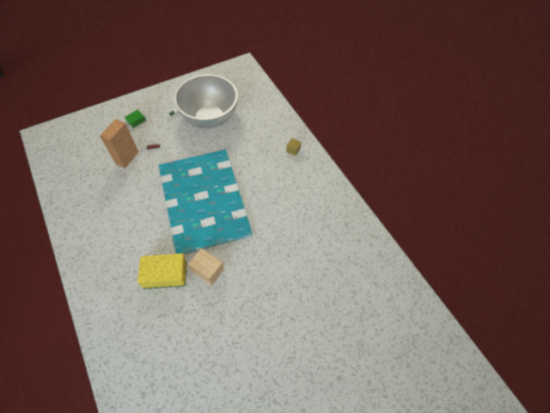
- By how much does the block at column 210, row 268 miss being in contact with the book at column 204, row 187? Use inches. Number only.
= 0.6
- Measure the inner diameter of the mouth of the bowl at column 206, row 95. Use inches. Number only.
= 5.9
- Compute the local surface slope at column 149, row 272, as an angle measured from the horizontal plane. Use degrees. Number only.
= 0
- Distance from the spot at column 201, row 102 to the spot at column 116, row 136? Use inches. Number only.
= 10.5
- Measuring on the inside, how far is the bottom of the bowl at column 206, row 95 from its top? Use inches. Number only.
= 2.8
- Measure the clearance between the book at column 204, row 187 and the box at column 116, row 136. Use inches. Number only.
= 2.8
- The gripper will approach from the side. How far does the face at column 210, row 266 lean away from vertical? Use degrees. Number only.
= 90
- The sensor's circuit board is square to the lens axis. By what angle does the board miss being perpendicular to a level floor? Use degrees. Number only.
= 60
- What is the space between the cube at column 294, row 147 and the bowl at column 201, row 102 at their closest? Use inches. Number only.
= 6.3
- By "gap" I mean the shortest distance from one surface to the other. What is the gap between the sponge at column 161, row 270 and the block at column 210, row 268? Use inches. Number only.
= 0.4
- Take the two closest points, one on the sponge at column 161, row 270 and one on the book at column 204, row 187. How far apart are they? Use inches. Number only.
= 0.4
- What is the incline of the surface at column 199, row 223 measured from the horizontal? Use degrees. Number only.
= 0
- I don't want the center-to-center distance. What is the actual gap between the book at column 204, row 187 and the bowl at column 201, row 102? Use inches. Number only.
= 2.5
